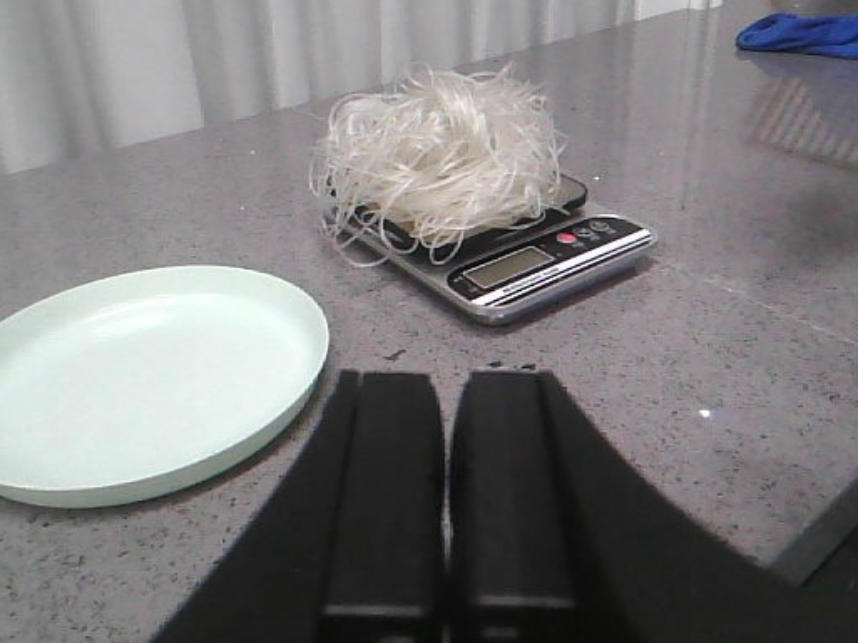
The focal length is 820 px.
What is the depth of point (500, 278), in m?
0.471
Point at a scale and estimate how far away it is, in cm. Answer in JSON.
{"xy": [504, 275], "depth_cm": 47.3}
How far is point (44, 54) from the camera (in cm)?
72.8
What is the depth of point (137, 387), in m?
0.423
